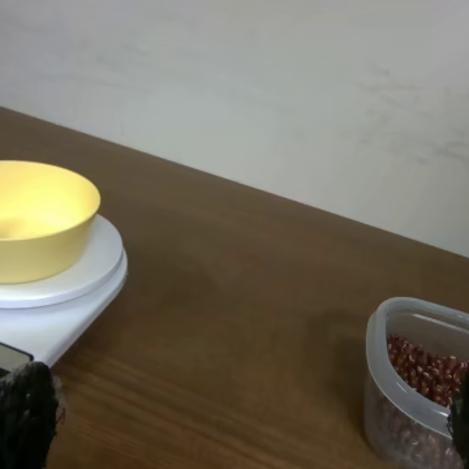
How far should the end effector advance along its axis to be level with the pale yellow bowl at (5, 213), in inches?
approximately 9.9 inches
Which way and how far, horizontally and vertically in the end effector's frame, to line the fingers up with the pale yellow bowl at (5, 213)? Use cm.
left by 21.4 centimetres; down by 5.8 centimetres
